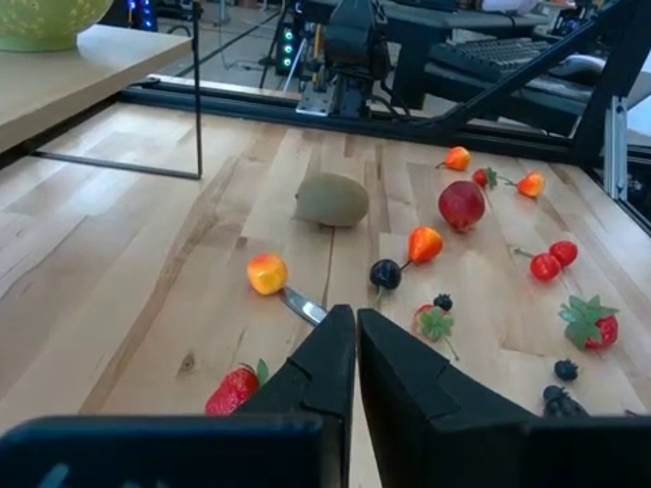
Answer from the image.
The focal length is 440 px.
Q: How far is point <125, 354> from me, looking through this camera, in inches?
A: 10.9 in
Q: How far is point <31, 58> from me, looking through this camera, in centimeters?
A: 29.0 cm
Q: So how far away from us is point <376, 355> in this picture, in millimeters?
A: 84 mm
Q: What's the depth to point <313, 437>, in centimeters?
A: 3.5 cm
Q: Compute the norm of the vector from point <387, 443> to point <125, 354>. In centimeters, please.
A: 24.5 cm
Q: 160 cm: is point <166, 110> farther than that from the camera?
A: no
